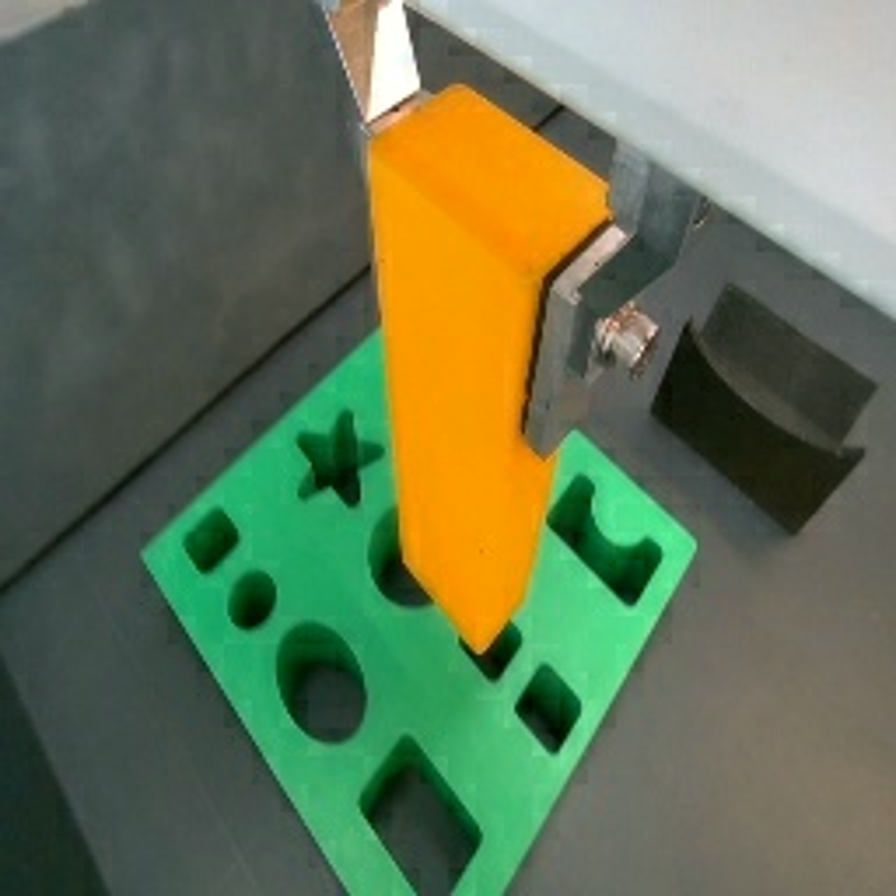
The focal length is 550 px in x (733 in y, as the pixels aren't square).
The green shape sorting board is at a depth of 31.0 centimetres.
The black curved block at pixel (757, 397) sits 43.0 centimetres from the camera.
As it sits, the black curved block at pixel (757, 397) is 6.2 centimetres tall.
